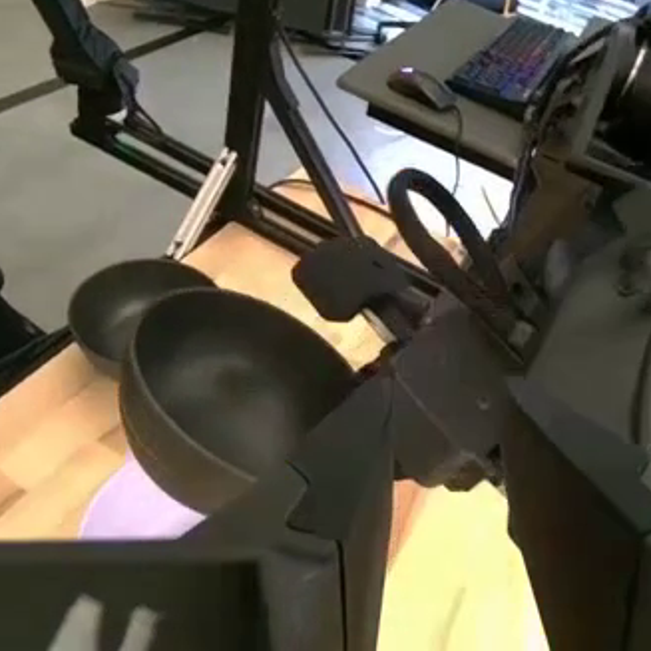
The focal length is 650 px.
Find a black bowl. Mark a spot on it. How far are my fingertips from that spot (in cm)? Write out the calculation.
Where the fingertips would meet: pixel (454, 404), depth ≈ 10.9 cm
Black bowl: pixel (112, 299), depth ≈ 67.0 cm
Forward = object depth - fingertip depth = 67.0 - 10.9 = 56.1 cm
Right of the fingertips ≈ -30.1 cm
Down from the fingertips ≈ -1.3 cm
Total distance = √(forward² + right² + down²) = √(56.1² + (-30.1)² + (-1.3)²) = 63.7 cm
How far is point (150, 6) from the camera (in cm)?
313.9
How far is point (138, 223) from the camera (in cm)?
206.4
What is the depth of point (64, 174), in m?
2.148
